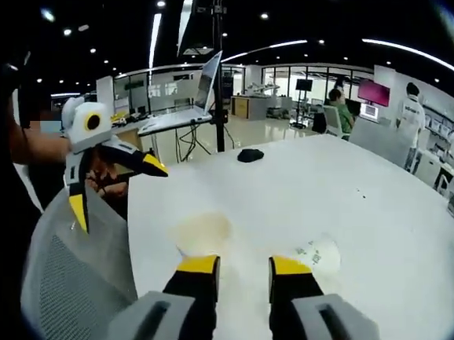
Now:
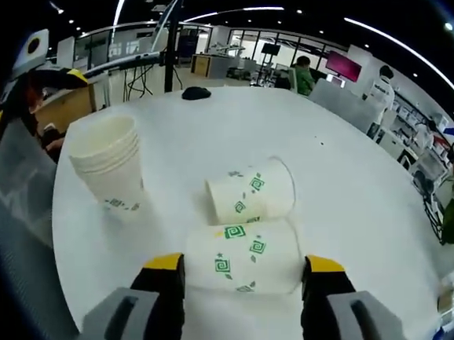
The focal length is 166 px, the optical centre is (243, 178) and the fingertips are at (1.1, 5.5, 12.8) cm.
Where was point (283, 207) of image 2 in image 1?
[332, 267]
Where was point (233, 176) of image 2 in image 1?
[292, 243]
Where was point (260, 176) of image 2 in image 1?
[312, 239]
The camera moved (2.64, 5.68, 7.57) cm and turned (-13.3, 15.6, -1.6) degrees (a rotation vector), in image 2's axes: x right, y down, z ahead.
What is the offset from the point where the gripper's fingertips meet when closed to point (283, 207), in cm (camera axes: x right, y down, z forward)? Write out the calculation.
Same point in image 1: (332, 267)
Lens distortion: too large to triangulate
Depth ≈ 16.9 cm
Right of the camera = (x - centre x) * depth / focal length = (283 - 243) * 16.9 / 166 = 4.1 cm
Down from the camera = (y - centre y) * depth / focal length = (207 - 178) * 16.9 / 166 = 3.0 cm
Offset = (right, down, depth) - fingertips = (4.1, 3.0, 16.9) - (1.1, 5.5, 12.8) = (3.0, -2.5, 4.1) cm
Would the fingertips close on that exact spot? no
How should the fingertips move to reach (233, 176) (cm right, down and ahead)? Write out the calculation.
Same point in image 1: (292, 243)
Lens distortion: too large to triangulate
Depth ≈ 16.5 cm
Right of the camera = (x - centre x) * depth / focal length = (233 - 243) * 16.5 / 166 = -1.0 cm
Down from the camera = (y - centre y) * depth / focal length = (176 - 178) * 16.5 / 166 = -0.2 cm
Offset = (right, down, depth) - fingertips = (-1.0, -0.2, 16.5) - (1.1, 5.5, 12.8) = (-2.1, -5.7, 3.7) cm
Would the fingertips close on that exact spot? no
